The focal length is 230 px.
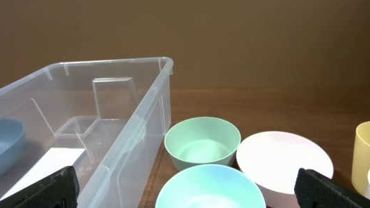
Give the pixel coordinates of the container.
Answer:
[121,121]

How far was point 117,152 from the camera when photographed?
20.7 centimetres

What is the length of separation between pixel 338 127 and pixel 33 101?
57.3 centimetres

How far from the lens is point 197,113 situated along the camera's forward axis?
524 millimetres

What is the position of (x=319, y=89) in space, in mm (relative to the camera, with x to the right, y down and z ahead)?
(348, -39, 572)

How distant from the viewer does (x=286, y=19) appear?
1.696 ft

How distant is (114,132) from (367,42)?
607 mm

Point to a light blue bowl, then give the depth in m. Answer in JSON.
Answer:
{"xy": [209, 194], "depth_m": 0.309}

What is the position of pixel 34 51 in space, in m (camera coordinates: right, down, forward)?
(-0.444, -0.156, 0.680)

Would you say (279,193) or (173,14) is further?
(173,14)

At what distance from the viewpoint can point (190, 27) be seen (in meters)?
0.56

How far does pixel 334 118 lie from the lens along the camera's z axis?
1.465 ft

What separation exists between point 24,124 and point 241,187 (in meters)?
0.38

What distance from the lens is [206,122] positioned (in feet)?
1.35

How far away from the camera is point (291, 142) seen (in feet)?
1.12

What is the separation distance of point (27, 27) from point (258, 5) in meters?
0.63

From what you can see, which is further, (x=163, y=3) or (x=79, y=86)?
(x=163, y=3)

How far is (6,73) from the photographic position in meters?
0.74

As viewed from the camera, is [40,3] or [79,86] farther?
[40,3]
